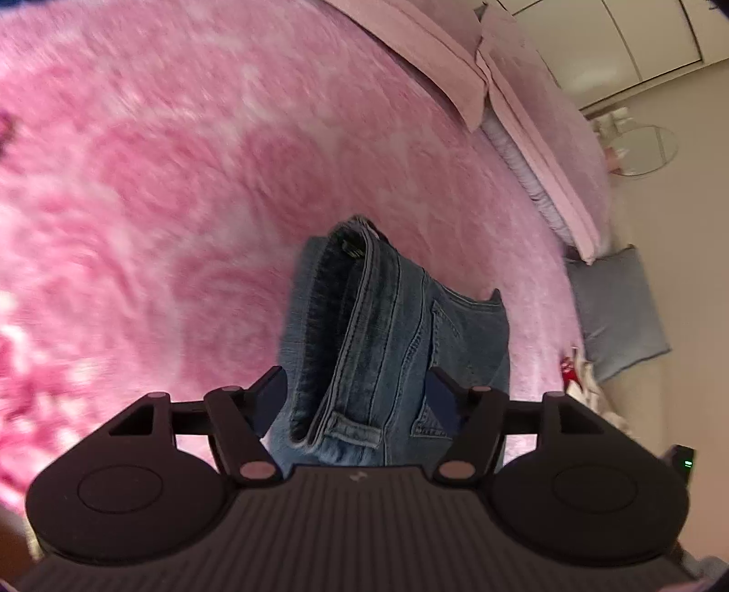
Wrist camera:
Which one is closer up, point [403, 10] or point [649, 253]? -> Point [403, 10]
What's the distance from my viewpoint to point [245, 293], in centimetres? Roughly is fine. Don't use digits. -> Twenty-three centimetres
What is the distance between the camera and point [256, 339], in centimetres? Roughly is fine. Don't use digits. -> Twenty-three centimetres
